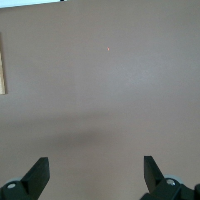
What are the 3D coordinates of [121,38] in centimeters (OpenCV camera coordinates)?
(8.2, -23.5, 61.2)

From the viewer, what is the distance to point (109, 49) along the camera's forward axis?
61.8 centimetres

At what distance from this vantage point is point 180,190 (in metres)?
0.096

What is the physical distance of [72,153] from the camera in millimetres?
651

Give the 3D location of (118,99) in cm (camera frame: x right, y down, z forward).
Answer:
(7.4, -0.1, 62.6)

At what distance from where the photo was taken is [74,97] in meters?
0.638

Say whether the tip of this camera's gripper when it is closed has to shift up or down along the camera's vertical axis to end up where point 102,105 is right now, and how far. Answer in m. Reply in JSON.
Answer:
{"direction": "up", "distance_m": 0.038}

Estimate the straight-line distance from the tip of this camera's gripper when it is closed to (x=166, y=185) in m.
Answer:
0.079

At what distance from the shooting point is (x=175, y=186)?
97 millimetres

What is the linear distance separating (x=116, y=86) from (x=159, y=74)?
6.82 inches

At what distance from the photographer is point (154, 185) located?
0.117 m

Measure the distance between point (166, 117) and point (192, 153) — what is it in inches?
7.19

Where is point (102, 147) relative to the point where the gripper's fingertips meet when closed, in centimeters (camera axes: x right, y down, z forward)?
(1.4, 12.8, 47.7)

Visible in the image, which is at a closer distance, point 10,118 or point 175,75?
point 175,75

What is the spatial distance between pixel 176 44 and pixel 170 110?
25.1 cm

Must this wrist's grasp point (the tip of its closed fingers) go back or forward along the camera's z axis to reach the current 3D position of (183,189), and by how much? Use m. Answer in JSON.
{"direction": "back", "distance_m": 0.064}

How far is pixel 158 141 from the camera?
2.046 feet

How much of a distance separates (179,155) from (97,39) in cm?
55.6

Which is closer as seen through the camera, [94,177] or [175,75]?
[175,75]

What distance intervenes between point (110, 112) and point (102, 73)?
0.153 metres

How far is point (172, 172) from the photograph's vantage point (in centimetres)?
62.6

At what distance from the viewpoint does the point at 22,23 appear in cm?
63.6

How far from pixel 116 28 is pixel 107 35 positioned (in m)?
0.045

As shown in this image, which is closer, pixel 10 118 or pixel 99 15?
pixel 99 15

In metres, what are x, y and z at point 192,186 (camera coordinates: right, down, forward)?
(0.370, 0.349, 0.622)
